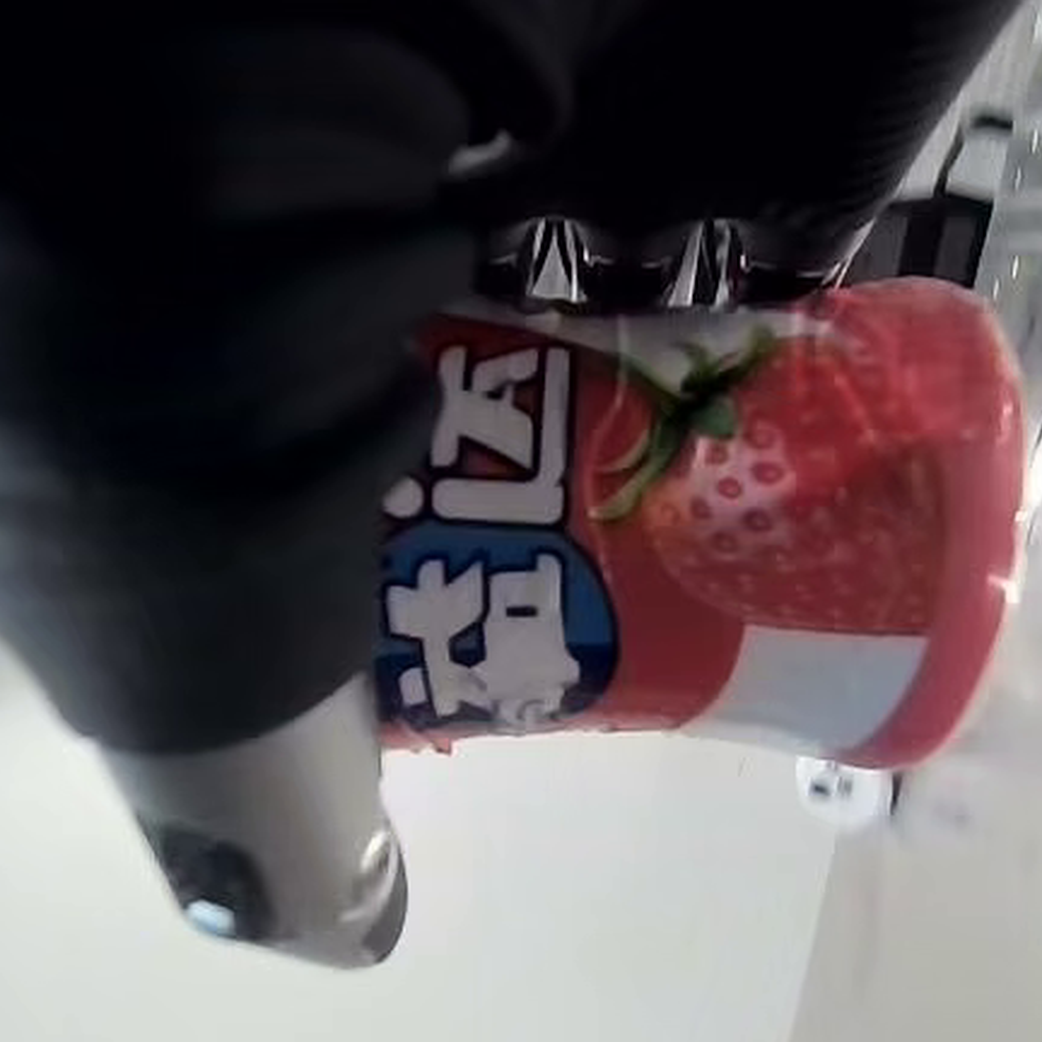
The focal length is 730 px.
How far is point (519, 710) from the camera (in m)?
0.090
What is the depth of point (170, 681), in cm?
6.4
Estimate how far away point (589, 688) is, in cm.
8.9
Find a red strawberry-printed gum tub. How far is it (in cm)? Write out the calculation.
Pixel: (705, 522)
Opposite edges: (693, 732), (709, 313)
Apparent size = sqrt((709 - 693)^2 + (732 - 313)^2) = 419 px
Actual size ≈ 5.1 cm
Depth = focal length * actual size / apparent size = 730 * 5.1 / 419 = 8.9 cm
